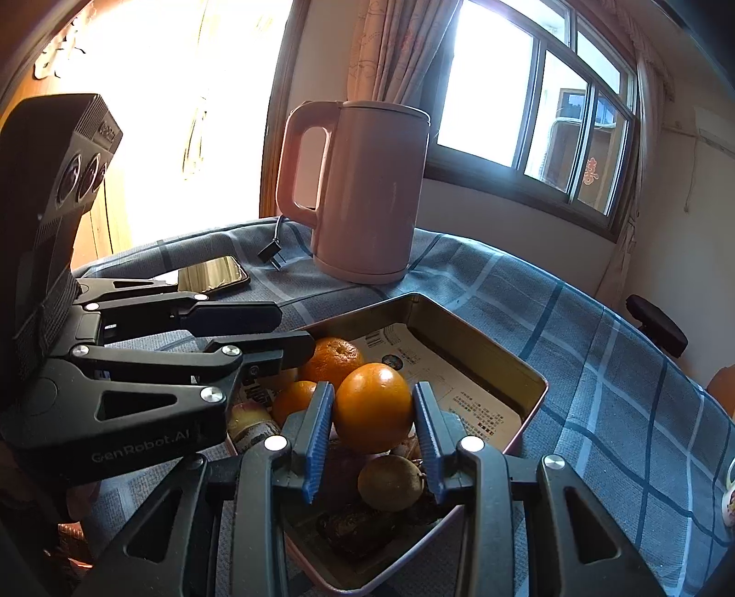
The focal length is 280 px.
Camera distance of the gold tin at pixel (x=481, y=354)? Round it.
23 cm, roughly.
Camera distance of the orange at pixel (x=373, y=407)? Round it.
10 cm, roughly.
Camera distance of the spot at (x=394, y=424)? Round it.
10 cm, roughly.
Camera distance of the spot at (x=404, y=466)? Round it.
10 cm, roughly.
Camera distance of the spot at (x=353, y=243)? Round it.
34 cm, roughly.
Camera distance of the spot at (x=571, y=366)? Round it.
26 cm, roughly.
